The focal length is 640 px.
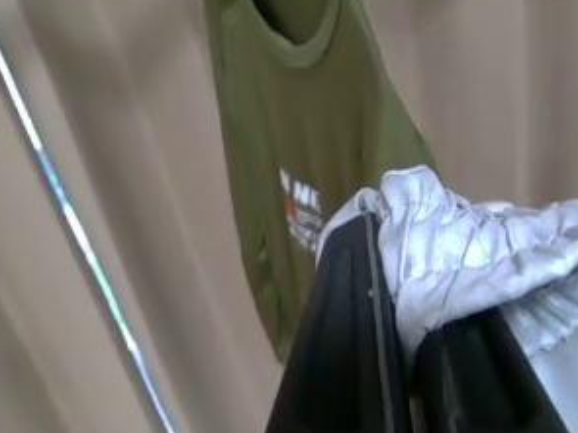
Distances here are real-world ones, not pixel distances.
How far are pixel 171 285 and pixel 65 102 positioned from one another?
234 mm

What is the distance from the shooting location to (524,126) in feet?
2.733

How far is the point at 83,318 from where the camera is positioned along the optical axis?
73.0cm

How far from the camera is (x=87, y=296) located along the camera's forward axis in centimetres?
72.0

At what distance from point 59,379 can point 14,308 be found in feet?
0.349

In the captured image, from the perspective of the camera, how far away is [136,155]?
68.9 centimetres

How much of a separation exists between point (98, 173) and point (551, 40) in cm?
56.7

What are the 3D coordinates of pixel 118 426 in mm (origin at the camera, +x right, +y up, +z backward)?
(-213, -264, -805)

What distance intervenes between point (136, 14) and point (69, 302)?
0.313 m

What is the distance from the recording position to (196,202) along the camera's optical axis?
737 millimetres

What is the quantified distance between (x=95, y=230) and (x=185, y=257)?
10.8cm

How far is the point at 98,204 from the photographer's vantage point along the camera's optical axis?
2.260ft

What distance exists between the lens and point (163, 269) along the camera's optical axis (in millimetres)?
746

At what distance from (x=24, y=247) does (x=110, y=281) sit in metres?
0.095

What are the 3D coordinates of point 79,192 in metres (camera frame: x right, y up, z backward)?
(-0.213, 0.023, -0.678)

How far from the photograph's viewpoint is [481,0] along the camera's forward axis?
74.6 cm

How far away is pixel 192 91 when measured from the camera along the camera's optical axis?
68.1 centimetres

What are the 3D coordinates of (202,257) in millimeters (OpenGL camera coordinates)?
(-100, -49, -763)
